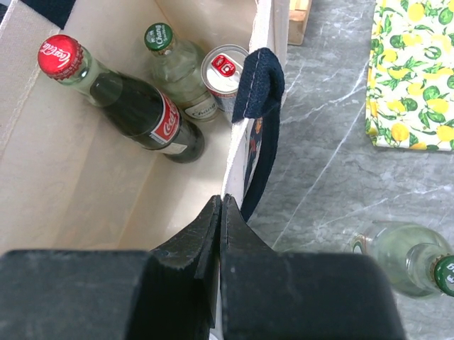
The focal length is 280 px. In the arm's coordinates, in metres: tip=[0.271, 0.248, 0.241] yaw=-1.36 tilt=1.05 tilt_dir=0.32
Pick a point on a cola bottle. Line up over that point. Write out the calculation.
Cola bottle: at (135, 106)
Going straight down, the gripper lands at: (262, 209)
Error right in the picture ≈ -0.088 m
Error up in the picture ≈ 0.082 m
Picture right, in the arm's axes = (cos(yaw), sin(yaw)) = (cos(-1.36), sin(-1.36)) = (0.209, -0.978)
Picture up, in the arm's axes = (-sin(yaw), cos(yaw)) = (0.978, 0.209)
Move = error right · picture right + error up · picture up = -0.088 · (0.209, -0.978) + 0.082 · (0.978, 0.209) = (0.062, 0.103) m
Goal = tip + move = (0.271, 0.248) + (0.062, 0.103) = (0.333, 0.351) m
Length of the move = √(0.062² + 0.103²) = 0.120 m
Lined up before the move (within 0.02 m)? 0.120 ≥ 0.02, so no
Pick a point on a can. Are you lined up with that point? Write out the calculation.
Can: at (223, 71)
Going straight down, the gripper lands at: (262, 209)
Error right in the picture ≈ -0.022 m
Error up in the picture ≈ 0.131 m
Picture right, in the arm's axes = (cos(yaw), sin(yaw)) = (cos(-1.36), sin(-1.36)) = (0.209, -0.978)
Picture up, in the arm's axes = (-sin(yaw), cos(yaw)) = (0.978, 0.209)
Move = error right · picture right + error up · picture up = -0.022 · (0.209, -0.978) + 0.131 · (0.978, 0.209) = (0.124, 0.049) m
Goal = tip + move = (0.271, 0.248) + (0.124, 0.049) = (0.395, 0.297) m
Length of the move = √(0.124² + 0.049²) = 0.133 m
Lined up (within 0.02 m)? 0.133 ≥ 0.02, so no
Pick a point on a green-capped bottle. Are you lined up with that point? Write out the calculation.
Green-capped bottle: at (178, 67)
Going straight down, the gripper lands at: (262, 209)
Error right in the picture ≈ -0.067 m
Error up in the picture ≈ 0.136 m
Picture right, in the arm's axes = (cos(yaw), sin(yaw)) = (cos(-1.36), sin(-1.36)) = (0.209, -0.978)
Picture up, in the arm's axes = (-sin(yaw), cos(yaw)) = (0.978, 0.209)
Move = error right · picture right + error up · picture up = -0.067 · (0.209, -0.978) + 0.136 · (0.978, 0.209) = (0.119, 0.094) m
Goal = tip + move = (0.271, 0.248) + (0.119, 0.094) = (0.390, 0.342) m
Length of the move = √(0.119² + 0.094²) = 0.152 m
Lined up (within 0.02 m)? 0.152 ≥ 0.02, so no
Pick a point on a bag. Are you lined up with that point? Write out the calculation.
Bag: at (86, 178)
Going straight down, the gripper lands at: (262, 209)
Error right in the picture ≈ -0.157 m
Error up in the picture ≈ 0.028 m
Picture right, in the arm's axes = (cos(yaw), sin(yaw)) = (cos(-1.36), sin(-1.36)) = (0.209, -0.978)
Picture up, in the arm's axes = (-sin(yaw), cos(yaw)) = (0.978, 0.209)
Move = error right · picture right + error up · picture up = -0.157 · (0.209, -0.978) + 0.028 · (0.978, 0.209) = (-0.005, 0.159) m
Goal = tip + move = (0.271, 0.248) + (-0.005, 0.159) = (0.266, 0.407) m
Length of the move = √((-0.005)² + 0.159²) = 0.159 m
Lined up (within 0.02 m)? 0.159 ≥ 0.02, so no
